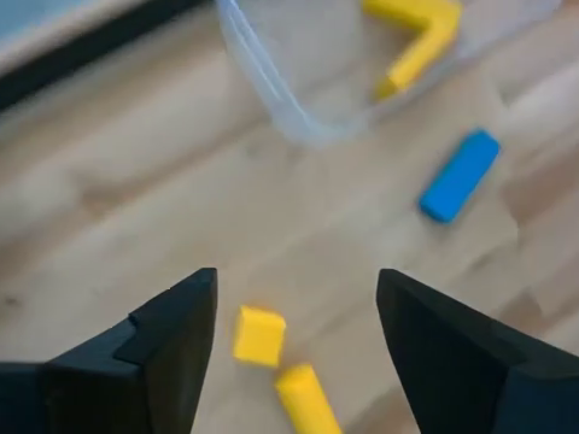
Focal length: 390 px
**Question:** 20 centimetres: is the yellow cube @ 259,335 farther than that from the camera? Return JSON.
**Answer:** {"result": true}

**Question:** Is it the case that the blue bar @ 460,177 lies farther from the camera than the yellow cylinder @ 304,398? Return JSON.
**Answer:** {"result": true}

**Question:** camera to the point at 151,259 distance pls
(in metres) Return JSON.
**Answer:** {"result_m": 0.275}

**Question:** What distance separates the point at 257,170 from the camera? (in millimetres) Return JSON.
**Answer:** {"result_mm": 291}

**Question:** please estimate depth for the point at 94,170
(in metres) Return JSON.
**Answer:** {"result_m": 0.269}

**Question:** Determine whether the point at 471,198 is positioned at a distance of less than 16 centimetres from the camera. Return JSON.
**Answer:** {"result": false}

